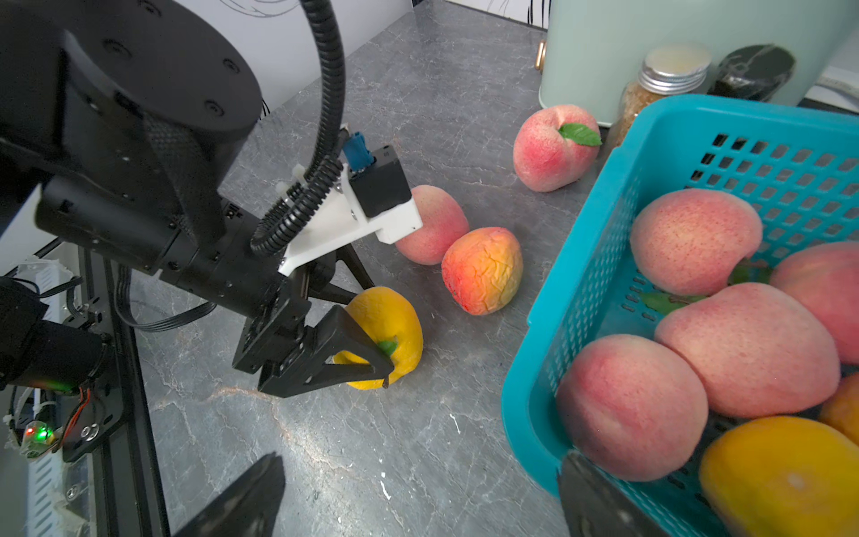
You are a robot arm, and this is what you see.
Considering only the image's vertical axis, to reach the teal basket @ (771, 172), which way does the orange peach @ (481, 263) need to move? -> Up
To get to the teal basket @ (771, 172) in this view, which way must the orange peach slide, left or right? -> Right
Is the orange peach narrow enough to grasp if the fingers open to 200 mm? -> Yes
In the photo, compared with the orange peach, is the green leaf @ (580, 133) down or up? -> Up
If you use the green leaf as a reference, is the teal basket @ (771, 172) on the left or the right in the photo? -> Right
